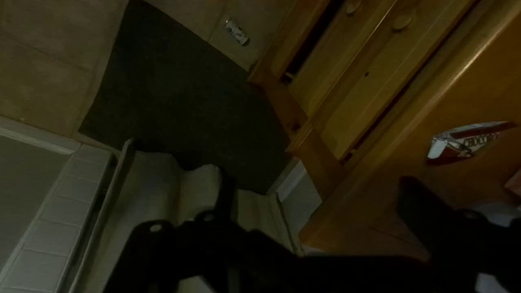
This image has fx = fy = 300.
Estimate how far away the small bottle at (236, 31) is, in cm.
106.5
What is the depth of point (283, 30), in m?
0.996
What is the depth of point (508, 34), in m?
0.370
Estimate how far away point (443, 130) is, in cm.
43.5
